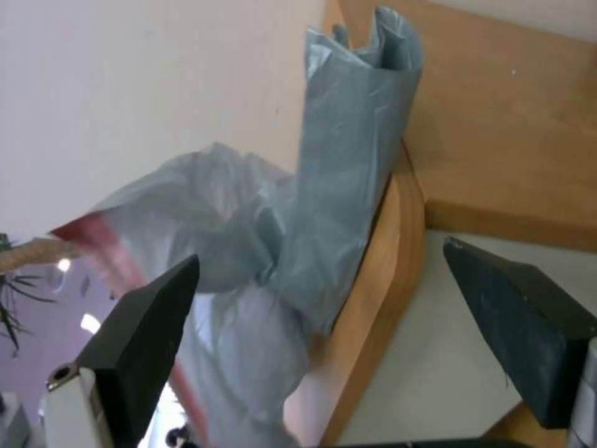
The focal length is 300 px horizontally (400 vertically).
Tell me the distance between the camera and the garbage bag located at 348,168.
Approximately 156 millimeters.
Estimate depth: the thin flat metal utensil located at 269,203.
I can't see the thin flat metal utensil here.
How much farther into the scene does the spot at 254,36 lie than the spot at 420,119?
It's 208 millimeters farther away.
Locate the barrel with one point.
This photo doesn't show any barrel.
